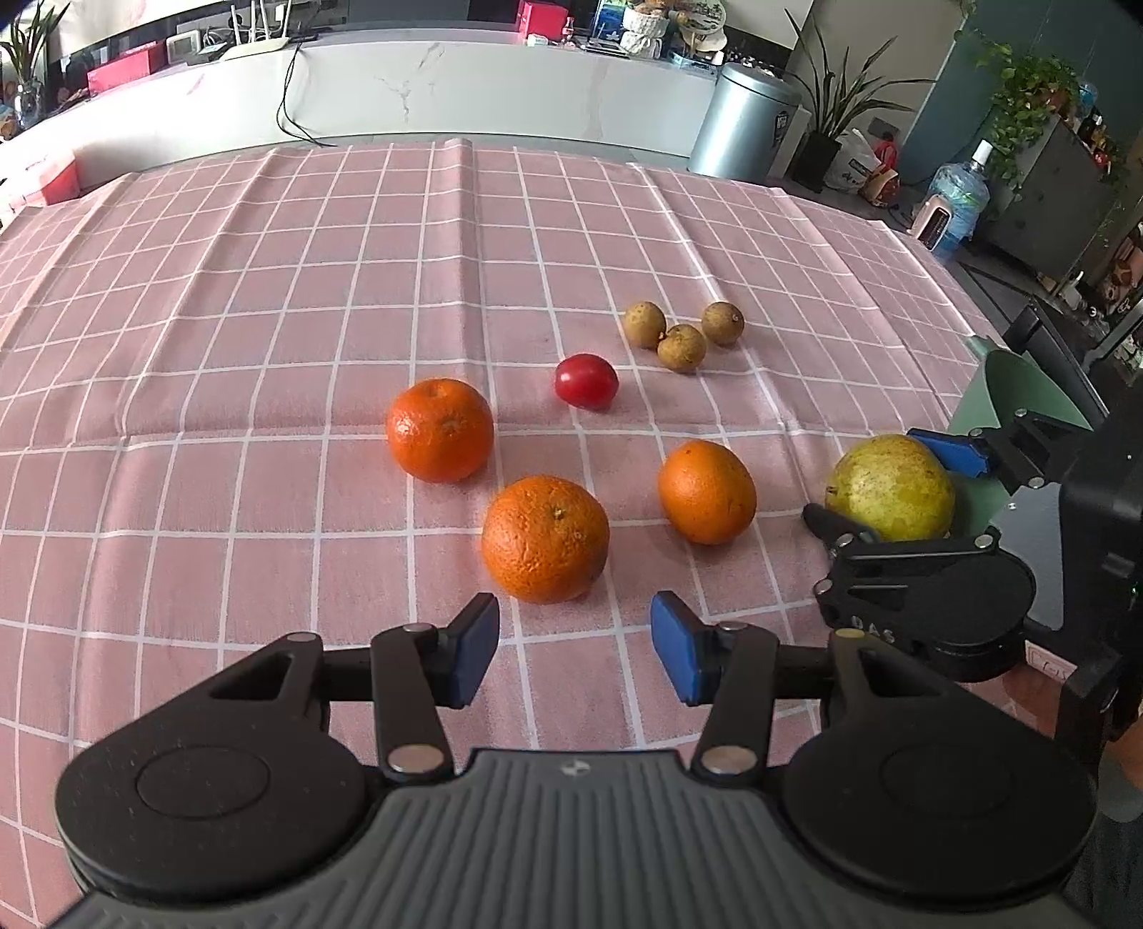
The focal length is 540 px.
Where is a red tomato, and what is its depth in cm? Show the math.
Pixel: (586, 381)
Edge pixels: (553, 374), (618, 388)
Span in the image = sqrt((618 - 553)^2 + (388 - 374)^2) = 66 px
Real span: about 3.2 cm
Depth = focal length * real span / span in the image = 540 * 3.2 / 66 = 26.2 cm
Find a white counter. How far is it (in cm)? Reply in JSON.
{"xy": [428, 93], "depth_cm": 120.5}
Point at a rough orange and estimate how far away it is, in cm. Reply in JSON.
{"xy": [546, 539], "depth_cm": 18.0}
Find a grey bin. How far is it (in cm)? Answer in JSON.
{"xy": [743, 121], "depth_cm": 123.4}
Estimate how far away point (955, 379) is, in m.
0.380
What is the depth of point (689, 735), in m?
0.185
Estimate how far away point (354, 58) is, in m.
1.043
